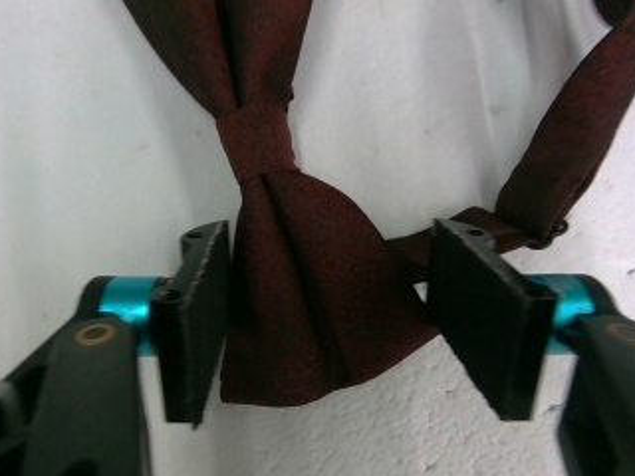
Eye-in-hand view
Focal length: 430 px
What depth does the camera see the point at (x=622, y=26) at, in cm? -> 8.4
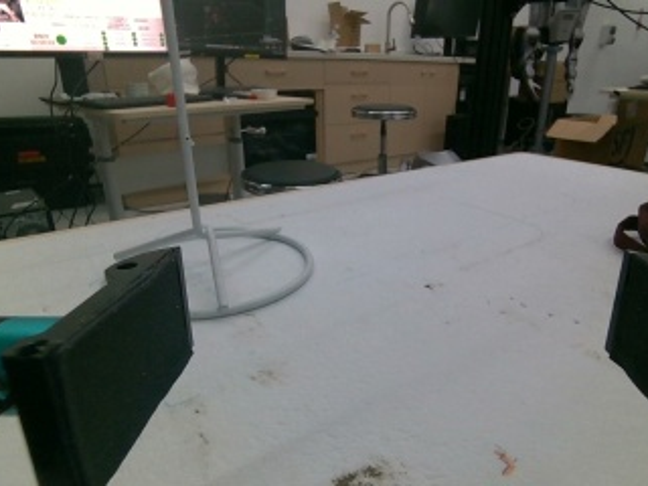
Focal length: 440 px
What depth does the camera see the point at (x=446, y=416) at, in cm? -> 18.1
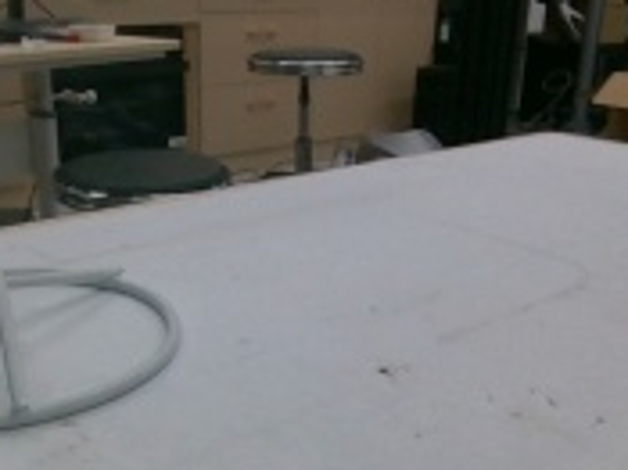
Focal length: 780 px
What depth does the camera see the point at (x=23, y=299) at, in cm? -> 34.1
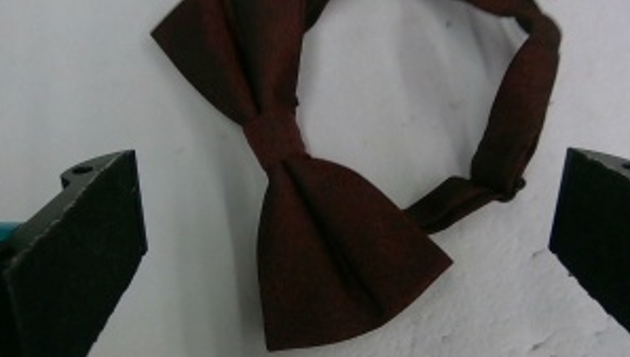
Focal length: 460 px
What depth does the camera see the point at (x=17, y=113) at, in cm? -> 15.2
